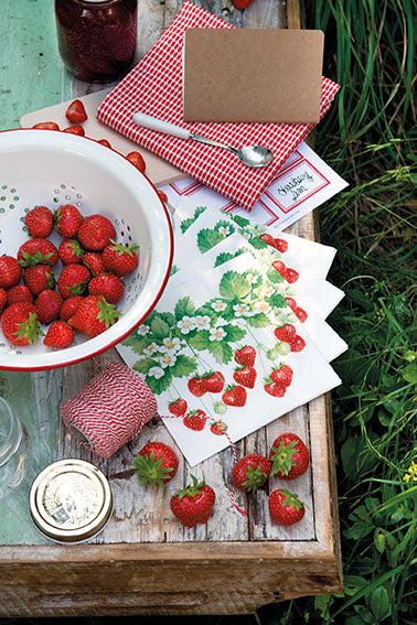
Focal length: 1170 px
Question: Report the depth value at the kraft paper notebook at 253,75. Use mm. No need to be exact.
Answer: 1191

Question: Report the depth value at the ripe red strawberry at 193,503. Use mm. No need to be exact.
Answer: 1001

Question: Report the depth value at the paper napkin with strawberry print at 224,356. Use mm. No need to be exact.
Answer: 1091

